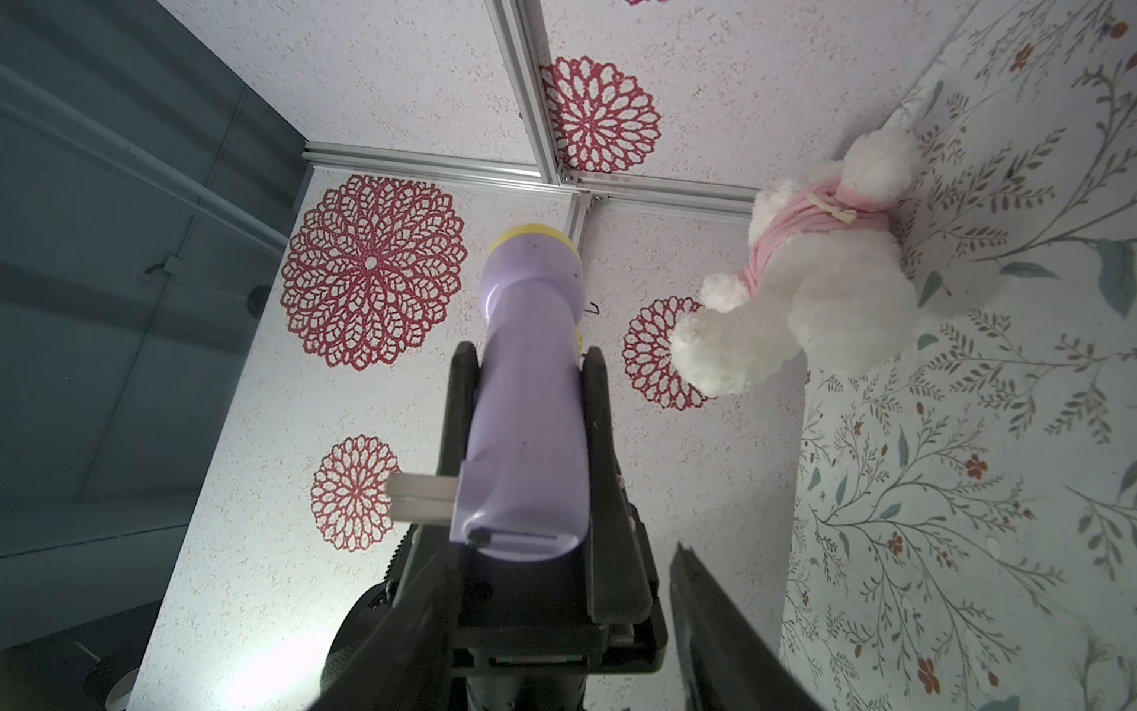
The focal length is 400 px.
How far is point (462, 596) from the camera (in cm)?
11.3
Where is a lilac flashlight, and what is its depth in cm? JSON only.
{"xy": [523, 477], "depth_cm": 9.3}
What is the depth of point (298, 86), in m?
0.642
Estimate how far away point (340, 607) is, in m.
0.627
